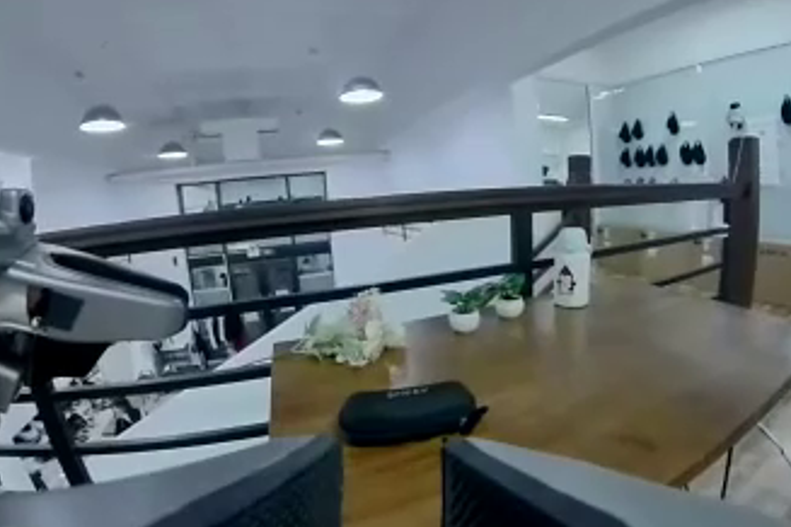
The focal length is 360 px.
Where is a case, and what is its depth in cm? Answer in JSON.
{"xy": [414, 417], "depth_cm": 38.7}
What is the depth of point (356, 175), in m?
6.285
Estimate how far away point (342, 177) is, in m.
6.242
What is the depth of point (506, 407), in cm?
45.2
